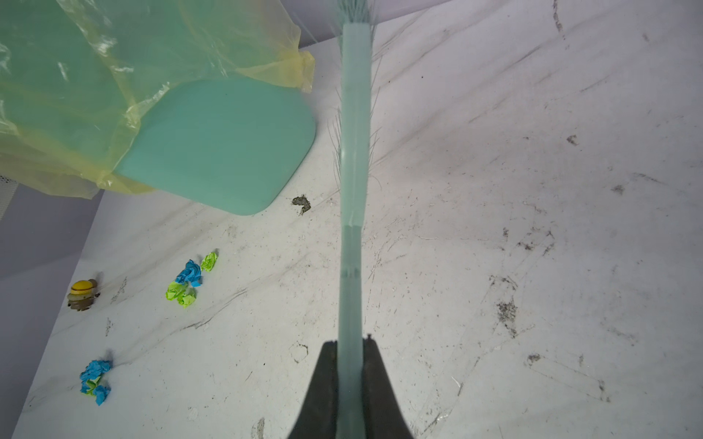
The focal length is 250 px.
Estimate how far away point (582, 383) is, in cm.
19.0
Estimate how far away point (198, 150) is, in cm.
23.2
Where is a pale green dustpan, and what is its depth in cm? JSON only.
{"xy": [223, 142], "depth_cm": 24.5}
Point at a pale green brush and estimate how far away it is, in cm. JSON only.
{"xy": [350, 395], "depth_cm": 7.3}
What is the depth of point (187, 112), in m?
0.203
